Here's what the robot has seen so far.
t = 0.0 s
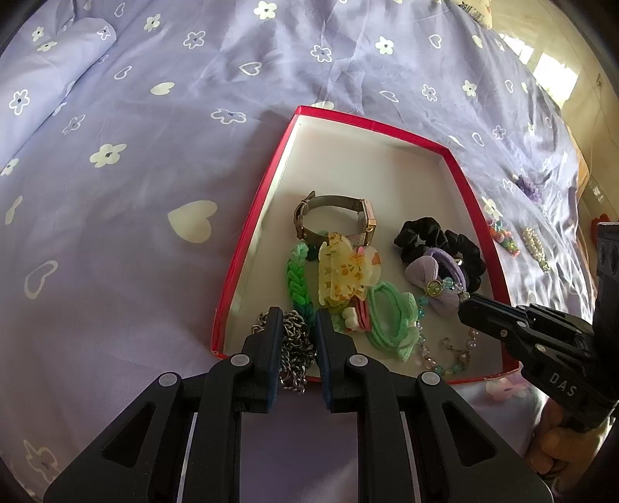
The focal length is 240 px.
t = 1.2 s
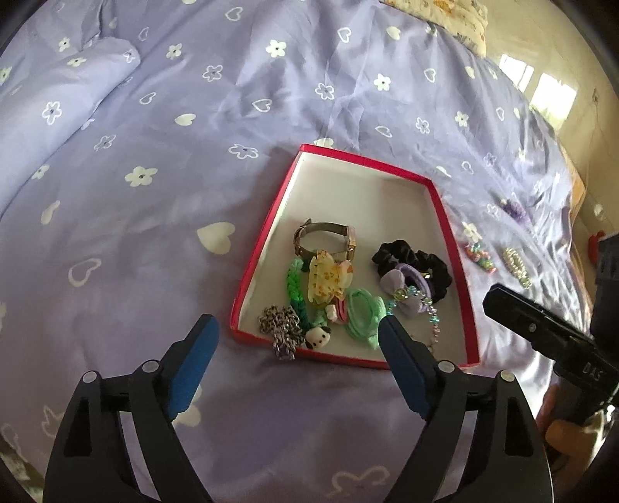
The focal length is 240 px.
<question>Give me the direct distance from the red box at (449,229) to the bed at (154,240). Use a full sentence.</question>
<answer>Between the red box at (449,229) and the bed at (154,240), the distance is 13.0 inches.</answer>
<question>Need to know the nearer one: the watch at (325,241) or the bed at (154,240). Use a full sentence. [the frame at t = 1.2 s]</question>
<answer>Between the bed at (154,240) and the watch at (325,241), the nearer to the camera turns out to be the bed.</answer>
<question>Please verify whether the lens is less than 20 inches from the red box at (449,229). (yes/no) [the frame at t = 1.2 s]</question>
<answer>Yes</answer>
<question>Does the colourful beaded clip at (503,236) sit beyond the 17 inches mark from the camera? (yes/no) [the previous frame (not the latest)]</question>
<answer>No</answer>
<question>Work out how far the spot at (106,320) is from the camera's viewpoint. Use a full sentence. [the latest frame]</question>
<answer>The camera sees the spot at (106,320) at a depth of 5.3 inches.</answer>
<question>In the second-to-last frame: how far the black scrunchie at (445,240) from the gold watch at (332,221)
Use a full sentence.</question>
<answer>Going straight from the black scrunchie at (445,240) to the gold watch at (332,221) covers 3.8 inches.</answer>
